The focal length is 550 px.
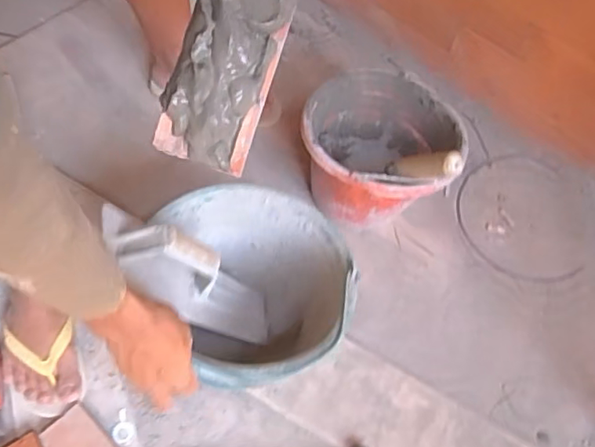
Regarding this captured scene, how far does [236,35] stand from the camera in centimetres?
33.1

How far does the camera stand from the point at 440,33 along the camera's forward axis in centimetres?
110.0

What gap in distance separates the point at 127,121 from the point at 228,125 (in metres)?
0.787

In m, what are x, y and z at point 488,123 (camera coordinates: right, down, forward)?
(0.340, -0.177, 1.070)

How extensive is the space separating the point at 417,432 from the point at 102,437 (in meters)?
0.423

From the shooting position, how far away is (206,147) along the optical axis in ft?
1.127

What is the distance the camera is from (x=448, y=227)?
0.972 m

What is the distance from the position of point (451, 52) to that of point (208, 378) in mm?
811

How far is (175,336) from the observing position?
496 mm

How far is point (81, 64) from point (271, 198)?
1.915 ft

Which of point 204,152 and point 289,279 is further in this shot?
point 289,279

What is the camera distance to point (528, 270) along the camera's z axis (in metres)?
0.948

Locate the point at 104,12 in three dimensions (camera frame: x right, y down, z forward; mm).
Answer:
(-403, -436, 1149)

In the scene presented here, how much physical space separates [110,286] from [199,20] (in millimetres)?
203

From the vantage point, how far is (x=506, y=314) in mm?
891

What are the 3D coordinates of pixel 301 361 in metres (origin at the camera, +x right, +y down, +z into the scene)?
(0.003, 0.149, 0.588)

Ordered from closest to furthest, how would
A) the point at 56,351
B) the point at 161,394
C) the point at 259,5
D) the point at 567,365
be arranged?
the point at 259,5 → the point at 161,394 → the point at 56,351 → the point at 567,365

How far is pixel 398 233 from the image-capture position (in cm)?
93.8

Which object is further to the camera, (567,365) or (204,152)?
(567,365)

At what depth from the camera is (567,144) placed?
1037mm

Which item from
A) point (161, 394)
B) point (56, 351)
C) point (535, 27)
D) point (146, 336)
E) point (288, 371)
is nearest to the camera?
point (146, 336)

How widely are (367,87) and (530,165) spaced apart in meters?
0.345

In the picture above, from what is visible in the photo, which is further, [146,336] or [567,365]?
[567,365]
